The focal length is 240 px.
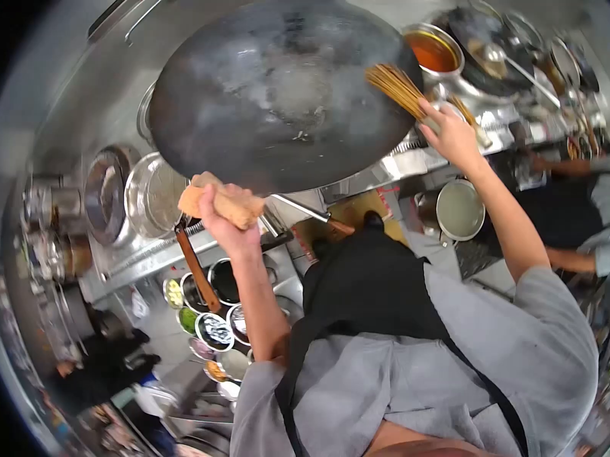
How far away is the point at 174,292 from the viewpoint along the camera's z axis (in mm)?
822

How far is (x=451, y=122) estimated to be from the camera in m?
0.334

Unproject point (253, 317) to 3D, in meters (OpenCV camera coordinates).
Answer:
(-0.092, 0.152, 0.379)

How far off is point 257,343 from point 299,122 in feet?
1.950

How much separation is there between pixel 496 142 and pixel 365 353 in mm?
915

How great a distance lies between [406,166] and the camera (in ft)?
2.274

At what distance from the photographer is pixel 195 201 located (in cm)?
33.1

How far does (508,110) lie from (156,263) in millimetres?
1753

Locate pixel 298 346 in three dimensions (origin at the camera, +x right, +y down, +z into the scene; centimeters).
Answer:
(-1.1, 13.3, 24.2)

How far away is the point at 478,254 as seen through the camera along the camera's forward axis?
4.675 ft

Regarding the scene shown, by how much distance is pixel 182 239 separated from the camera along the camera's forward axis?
663 mm

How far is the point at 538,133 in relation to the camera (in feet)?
2.022

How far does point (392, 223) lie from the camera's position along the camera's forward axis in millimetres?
1456

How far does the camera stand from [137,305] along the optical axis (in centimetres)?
157.5

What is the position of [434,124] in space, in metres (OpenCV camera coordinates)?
(0.251, -0.212, 0.383)
